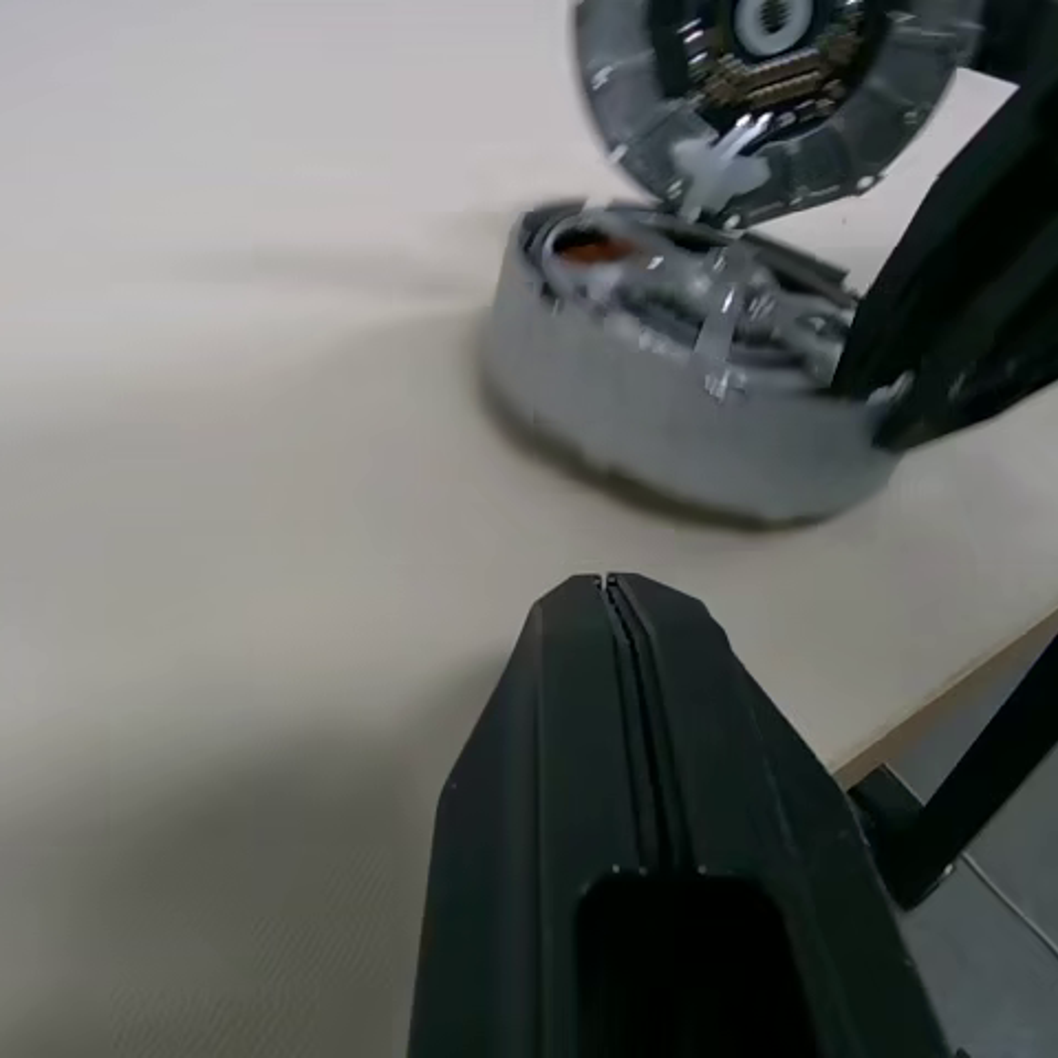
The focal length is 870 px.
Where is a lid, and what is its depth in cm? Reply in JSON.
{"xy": [750, 111], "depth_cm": 15.8}
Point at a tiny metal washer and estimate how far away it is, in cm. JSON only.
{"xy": [662, 340], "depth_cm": 14.1}
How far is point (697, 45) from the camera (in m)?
0.151
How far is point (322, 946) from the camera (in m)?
0.084
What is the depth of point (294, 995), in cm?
8.1
